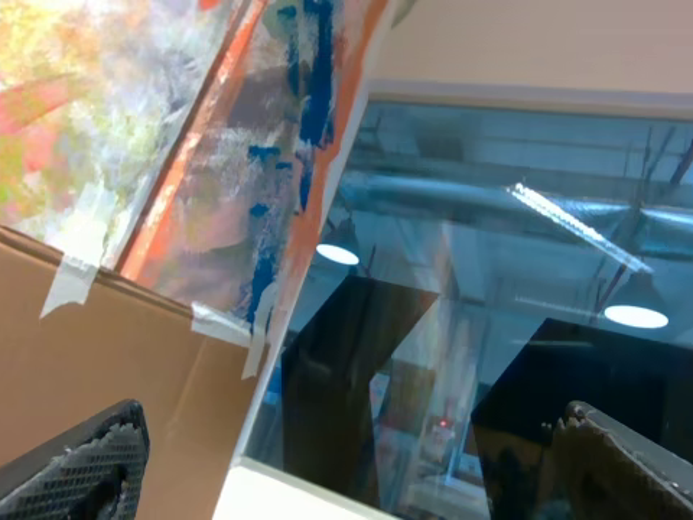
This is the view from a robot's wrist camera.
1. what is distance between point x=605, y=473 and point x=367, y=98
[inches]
~44.1 inches
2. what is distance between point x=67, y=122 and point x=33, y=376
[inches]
~11.1 inches
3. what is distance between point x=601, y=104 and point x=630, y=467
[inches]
~38.9 inches
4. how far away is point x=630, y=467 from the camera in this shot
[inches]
~2.7 inches
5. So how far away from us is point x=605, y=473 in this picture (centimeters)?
~7.7 centimeters
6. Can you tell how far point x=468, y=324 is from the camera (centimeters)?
~90.3 centimeters
